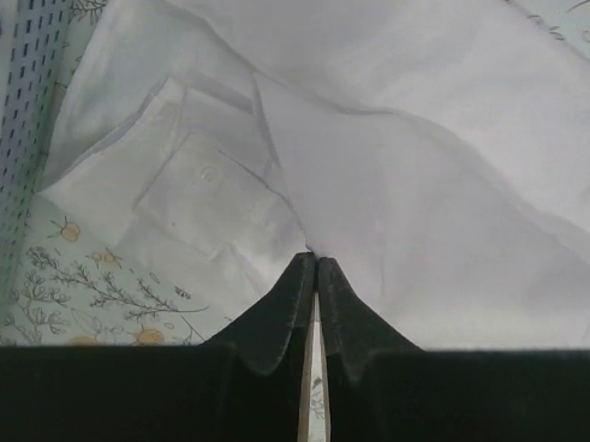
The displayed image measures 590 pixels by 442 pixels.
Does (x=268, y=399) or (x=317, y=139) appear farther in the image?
(x=317, y=139)

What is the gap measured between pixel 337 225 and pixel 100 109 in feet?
0.52

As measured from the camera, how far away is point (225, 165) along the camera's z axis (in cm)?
28.5

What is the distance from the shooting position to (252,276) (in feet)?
1.03

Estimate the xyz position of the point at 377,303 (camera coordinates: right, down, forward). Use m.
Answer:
(0.050, 0.050, 0.284)

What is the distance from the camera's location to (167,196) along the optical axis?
0.29 metres

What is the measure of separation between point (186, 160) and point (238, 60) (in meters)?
0.07

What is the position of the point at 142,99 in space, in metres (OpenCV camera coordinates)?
(-0.089, -0.071, 0.278)

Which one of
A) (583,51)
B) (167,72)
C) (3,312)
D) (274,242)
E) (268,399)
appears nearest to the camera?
(268,399)

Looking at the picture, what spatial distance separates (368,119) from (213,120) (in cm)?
9.0

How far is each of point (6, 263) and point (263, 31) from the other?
214 millimetres

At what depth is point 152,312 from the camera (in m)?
0.34

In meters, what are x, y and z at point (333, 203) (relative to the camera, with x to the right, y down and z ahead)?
(0.023, -0.010, 0.273)

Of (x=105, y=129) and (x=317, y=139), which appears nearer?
(x=317, y=139)

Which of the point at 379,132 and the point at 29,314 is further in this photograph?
the point at 29,314

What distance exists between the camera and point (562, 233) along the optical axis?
26.4 centimetres

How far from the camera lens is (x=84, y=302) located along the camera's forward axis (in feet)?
1.13

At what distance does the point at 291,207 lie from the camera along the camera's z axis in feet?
0.93

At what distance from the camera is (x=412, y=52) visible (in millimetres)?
245

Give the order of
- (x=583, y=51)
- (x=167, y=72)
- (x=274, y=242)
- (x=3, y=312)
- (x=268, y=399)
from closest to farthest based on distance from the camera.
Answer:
(x=268, y=399) → (x=583, y=51) → (x=167, y=72) → (x=274, y=242) → (x=3, y=312)

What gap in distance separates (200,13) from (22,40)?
0.291 ft

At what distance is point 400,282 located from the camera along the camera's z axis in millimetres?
281

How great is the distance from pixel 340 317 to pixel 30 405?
67 millimetres
